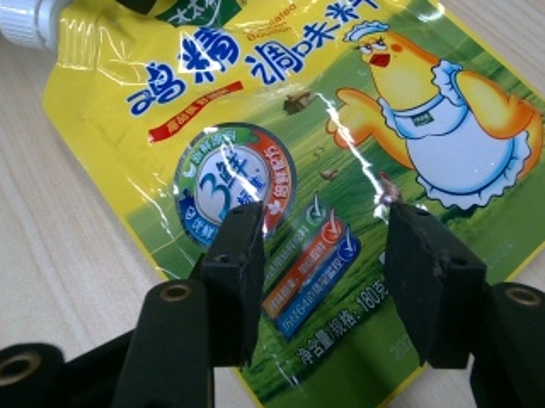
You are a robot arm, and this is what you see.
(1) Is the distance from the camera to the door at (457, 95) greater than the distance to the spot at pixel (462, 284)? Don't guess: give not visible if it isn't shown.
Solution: not visible
